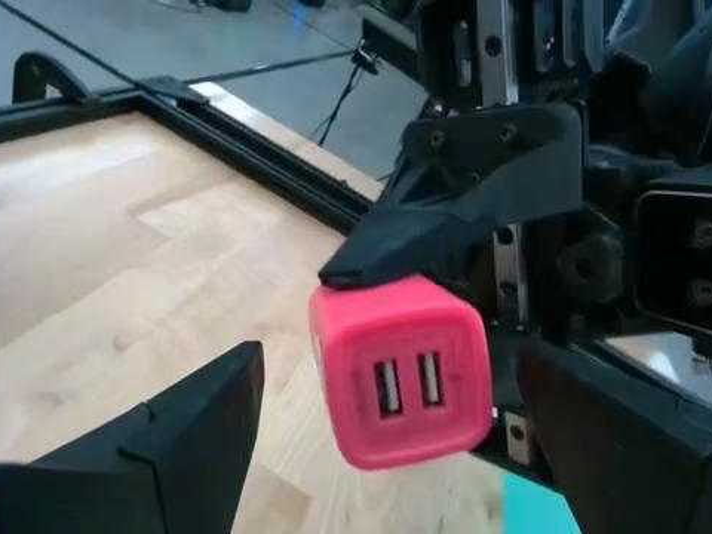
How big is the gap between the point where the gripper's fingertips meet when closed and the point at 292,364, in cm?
24.1

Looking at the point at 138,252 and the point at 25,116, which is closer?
the point at 138,252

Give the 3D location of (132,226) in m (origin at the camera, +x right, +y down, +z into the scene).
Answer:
(-0.176, -0.032, 0.374)

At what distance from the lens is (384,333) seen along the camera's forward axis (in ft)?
0.306

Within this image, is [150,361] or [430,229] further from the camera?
[150,361]

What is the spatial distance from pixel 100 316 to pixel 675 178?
305 millimetres

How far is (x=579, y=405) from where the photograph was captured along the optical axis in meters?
0.084

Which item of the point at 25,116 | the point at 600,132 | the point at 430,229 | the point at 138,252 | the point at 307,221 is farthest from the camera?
the point at 307,221

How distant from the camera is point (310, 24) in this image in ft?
16.601

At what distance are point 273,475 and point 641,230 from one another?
0.222 meters

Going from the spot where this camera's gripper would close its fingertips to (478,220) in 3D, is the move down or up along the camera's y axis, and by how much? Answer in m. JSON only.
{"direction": "up", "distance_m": 0.033}

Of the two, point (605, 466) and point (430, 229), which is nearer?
point (605, 466)

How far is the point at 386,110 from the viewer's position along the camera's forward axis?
367.2 centimetres

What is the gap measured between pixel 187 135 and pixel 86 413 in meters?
0.346

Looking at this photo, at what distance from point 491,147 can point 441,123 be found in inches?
0.73

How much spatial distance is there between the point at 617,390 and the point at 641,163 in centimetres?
10.7

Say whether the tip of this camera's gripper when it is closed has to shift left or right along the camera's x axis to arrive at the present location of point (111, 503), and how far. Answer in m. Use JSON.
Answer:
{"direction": "left", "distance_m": 0.033}

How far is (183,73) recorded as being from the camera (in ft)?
9.346

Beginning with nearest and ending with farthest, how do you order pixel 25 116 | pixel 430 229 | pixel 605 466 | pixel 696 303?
pixel 605 466 < pixel 430 229 < pixel 696 303 < pixel 25 116

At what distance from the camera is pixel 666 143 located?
0.191 meters

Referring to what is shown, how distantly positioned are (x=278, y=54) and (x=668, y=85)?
4.210m

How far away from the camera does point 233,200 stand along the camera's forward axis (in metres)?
0.466

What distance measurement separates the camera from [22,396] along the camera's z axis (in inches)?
9.47

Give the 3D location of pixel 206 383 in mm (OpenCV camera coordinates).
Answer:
(-26, 20, 82)

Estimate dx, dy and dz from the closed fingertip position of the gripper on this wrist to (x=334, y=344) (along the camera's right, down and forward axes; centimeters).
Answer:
(-1.2, -0.5, -1.7)

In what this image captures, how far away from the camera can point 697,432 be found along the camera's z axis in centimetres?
6.4

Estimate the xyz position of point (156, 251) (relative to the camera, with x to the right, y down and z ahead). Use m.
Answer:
(-0.154, -0.012, 0.366)
